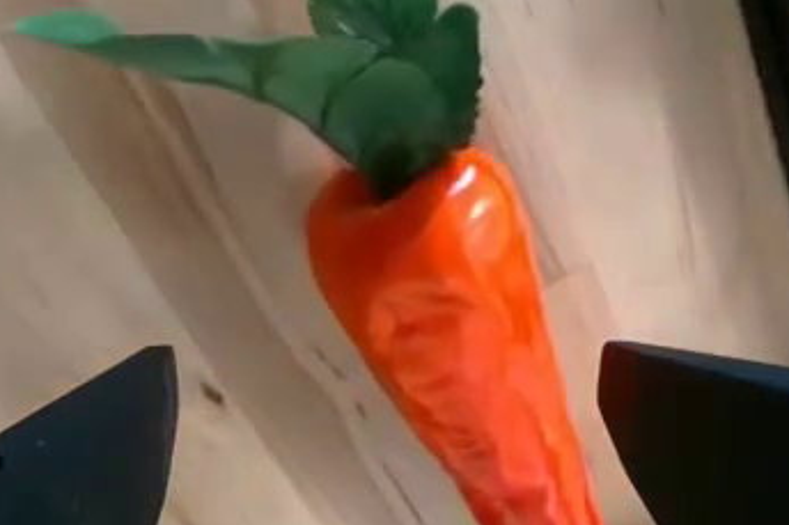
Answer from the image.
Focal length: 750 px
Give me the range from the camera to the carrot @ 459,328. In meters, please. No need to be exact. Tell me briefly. About 0.13 meters from the camera.
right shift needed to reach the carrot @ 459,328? Yes.
